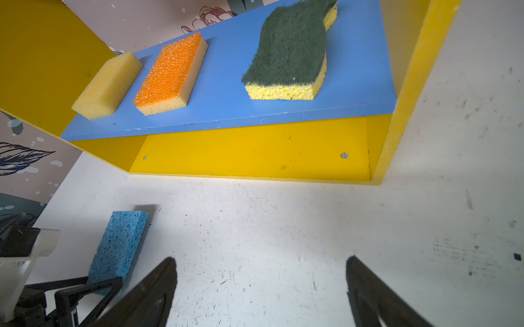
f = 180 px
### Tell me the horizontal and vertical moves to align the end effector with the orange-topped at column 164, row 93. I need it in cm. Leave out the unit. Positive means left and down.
[+11.4, -5.8]

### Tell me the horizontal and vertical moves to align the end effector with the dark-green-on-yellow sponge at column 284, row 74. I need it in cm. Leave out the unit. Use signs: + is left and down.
[-1.9, -8.0]

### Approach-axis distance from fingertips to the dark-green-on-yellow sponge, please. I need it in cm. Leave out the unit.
10.5

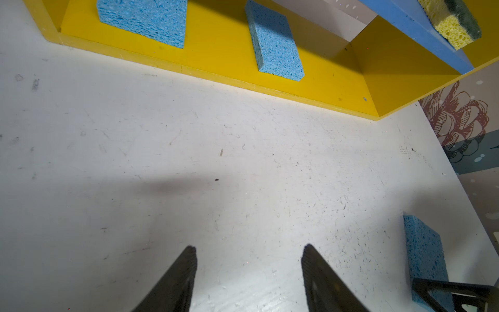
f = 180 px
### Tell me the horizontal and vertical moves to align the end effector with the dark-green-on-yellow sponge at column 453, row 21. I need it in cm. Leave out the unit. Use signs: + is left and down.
[-23.7, -12.4]

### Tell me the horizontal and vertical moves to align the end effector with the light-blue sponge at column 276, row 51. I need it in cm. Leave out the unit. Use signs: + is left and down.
[-4.1, -9.6]

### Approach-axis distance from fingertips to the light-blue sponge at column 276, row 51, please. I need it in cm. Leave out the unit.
22.8

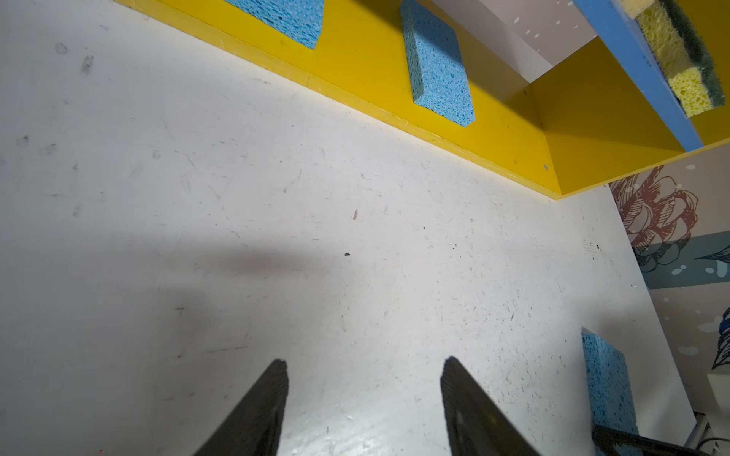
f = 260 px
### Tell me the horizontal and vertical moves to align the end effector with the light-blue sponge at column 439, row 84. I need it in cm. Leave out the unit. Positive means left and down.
[-7.4, -8.8]

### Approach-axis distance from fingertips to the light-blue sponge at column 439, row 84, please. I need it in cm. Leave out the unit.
21.6

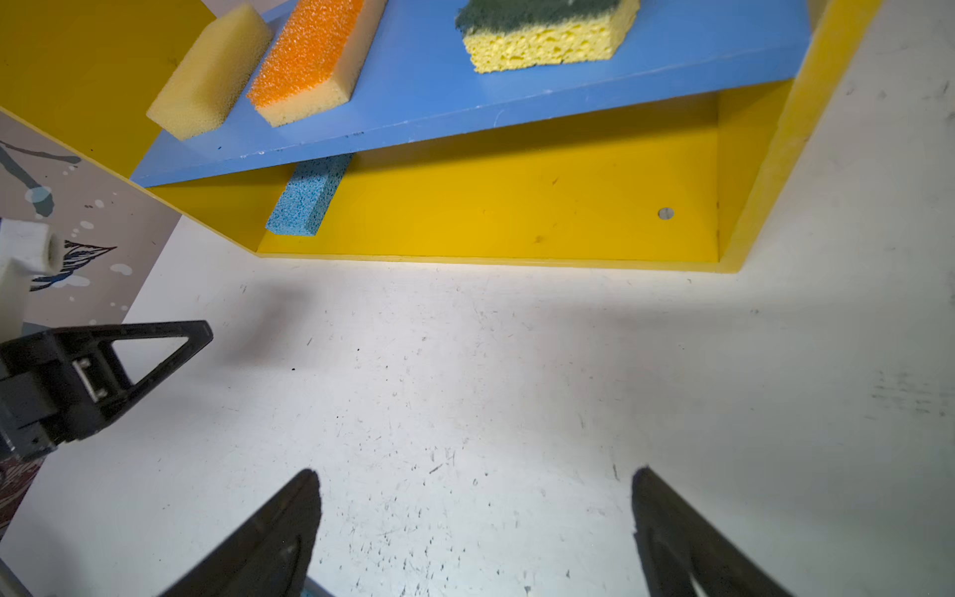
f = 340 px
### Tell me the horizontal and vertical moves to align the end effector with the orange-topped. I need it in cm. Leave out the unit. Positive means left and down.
[+9.7, -10.9]

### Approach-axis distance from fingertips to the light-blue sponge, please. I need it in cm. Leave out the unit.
33.8

